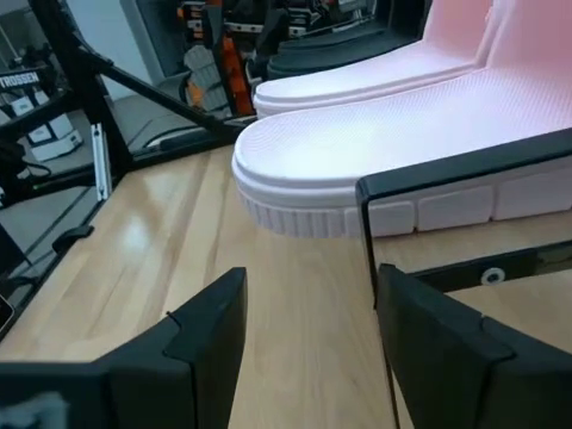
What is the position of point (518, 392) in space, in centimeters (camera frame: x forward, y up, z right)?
(5.4, -2.5, 3.2)

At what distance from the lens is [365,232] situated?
4.94 inches

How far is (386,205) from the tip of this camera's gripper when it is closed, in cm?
3.4

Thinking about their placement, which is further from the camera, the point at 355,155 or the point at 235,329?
the point at 355,155

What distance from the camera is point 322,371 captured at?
264 millimetres

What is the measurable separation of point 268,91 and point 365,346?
0.607ft

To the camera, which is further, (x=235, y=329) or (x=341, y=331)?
(x=341, y=331)

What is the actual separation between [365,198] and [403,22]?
27.3 centimetres

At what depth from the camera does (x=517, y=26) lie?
175 mm

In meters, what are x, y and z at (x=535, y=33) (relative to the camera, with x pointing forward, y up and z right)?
(0.172, 0.080, 0.110)

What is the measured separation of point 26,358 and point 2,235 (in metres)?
2.74

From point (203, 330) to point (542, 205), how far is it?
11.5 cm

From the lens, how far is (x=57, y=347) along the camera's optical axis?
36.1 cm

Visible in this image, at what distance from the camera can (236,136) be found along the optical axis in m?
0.76

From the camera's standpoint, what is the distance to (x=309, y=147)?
152mm

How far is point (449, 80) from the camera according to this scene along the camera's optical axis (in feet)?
0.64

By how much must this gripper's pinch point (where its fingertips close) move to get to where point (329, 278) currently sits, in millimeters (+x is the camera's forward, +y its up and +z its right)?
(235, -38, 32)

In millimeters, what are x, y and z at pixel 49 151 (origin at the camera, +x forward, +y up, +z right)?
(4706, 785, -2975)

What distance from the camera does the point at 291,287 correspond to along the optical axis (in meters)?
0.35

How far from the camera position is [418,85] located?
20.4 centimetres

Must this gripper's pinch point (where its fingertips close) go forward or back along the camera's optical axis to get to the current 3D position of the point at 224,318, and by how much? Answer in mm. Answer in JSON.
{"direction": "back", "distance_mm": 35}

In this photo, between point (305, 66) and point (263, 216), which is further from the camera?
point (305, 66)

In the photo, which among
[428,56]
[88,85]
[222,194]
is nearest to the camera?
[428,56]

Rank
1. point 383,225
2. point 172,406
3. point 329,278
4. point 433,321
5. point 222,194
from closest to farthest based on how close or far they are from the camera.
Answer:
point 172,406 < point 433,321 < point 383,225 < point 329,278 < point 222,194

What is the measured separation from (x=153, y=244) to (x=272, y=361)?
0.879 feet

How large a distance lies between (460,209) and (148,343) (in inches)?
4.05

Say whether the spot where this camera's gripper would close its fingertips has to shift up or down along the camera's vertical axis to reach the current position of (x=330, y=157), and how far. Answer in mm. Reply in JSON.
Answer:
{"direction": "up", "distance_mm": 40}
